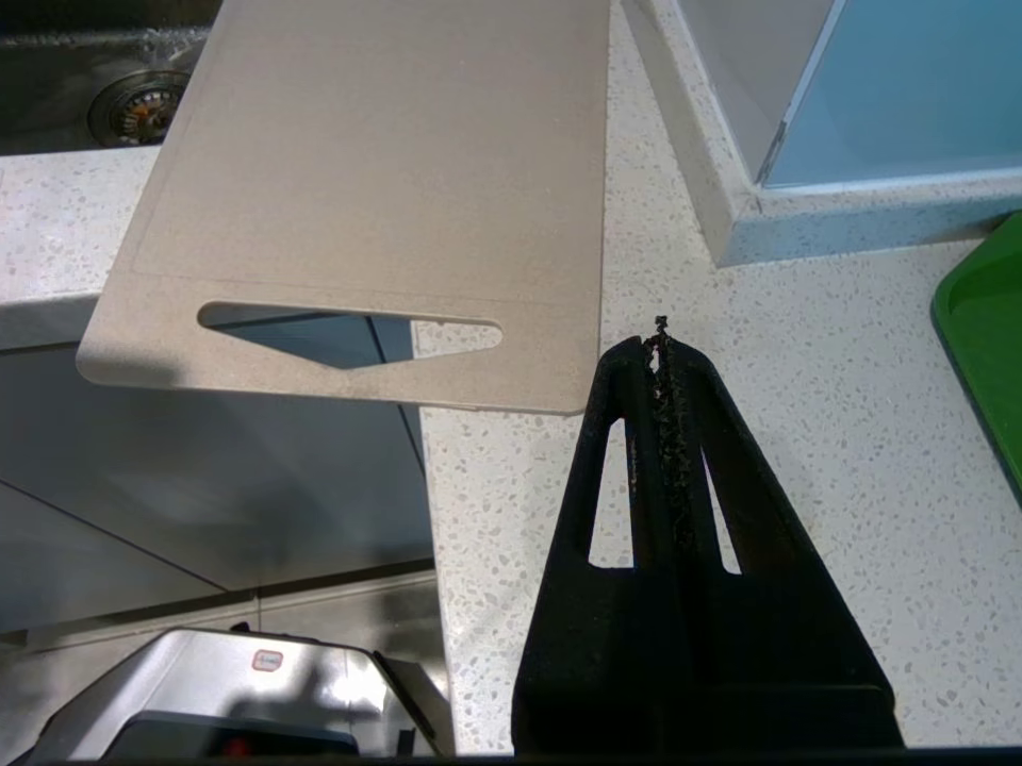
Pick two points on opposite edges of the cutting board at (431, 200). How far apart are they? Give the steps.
Physical size ≈ 25.6 cm
Opposite edges: (145, 189), (601, 207)
Size in the image = √((601 − 145)² + (207 − 189)²) = 456 px
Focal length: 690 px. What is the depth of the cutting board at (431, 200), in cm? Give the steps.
Depth = focal length × physical size / size in the image = 690 × 25.6 / 456 = 38.7 cm
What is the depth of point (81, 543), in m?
0.68
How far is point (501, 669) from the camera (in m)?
0.29
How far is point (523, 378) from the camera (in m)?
0.36
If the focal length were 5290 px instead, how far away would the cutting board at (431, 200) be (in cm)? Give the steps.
Depth = focal length × physical size / size in the image = 5290 × 25.6 / 456 = 297.0 cm
